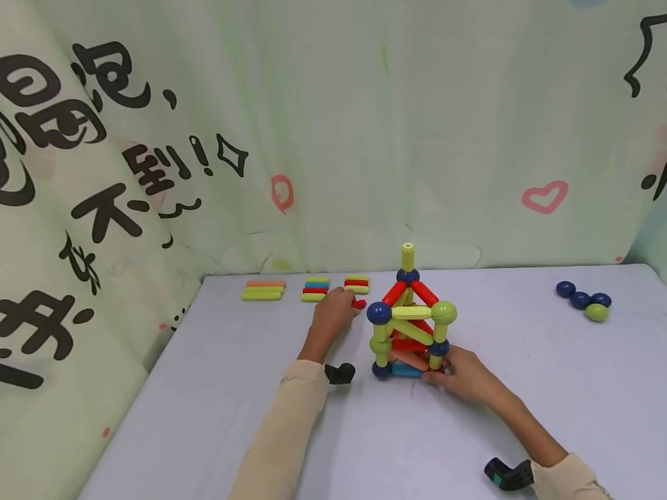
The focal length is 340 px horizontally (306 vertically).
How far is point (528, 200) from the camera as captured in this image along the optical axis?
637mm

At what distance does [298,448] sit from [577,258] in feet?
2.335

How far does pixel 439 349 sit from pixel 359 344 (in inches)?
6.54

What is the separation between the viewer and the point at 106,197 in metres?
0.574

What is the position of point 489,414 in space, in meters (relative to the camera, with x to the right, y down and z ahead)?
(0.235, 0.275, 0.494)

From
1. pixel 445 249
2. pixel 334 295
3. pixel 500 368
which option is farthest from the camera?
pixel 445 249

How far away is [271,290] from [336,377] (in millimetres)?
297

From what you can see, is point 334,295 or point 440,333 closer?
point 440,333

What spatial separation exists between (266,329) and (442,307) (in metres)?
0.370

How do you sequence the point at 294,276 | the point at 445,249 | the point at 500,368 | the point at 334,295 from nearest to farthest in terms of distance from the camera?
the point at 500,368 → the point at 334,295 → the point at 445,249 → the point at 294,276

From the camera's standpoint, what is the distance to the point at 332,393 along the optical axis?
56.4 cm

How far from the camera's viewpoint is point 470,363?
0.475m

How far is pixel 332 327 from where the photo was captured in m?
0.572

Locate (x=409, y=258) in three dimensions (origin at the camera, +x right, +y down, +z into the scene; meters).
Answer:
(0.107, 0.013, 0.465)

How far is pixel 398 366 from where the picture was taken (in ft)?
1.828

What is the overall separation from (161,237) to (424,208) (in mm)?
507

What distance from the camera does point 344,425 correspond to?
0.519 meters

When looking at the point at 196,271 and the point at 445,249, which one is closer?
the point at 445,249

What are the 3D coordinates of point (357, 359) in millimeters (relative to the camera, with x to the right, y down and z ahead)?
(43, 212, 590)

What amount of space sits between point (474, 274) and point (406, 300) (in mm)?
302

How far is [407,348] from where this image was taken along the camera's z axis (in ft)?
1.751

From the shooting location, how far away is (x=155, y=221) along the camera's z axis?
2.129 ft
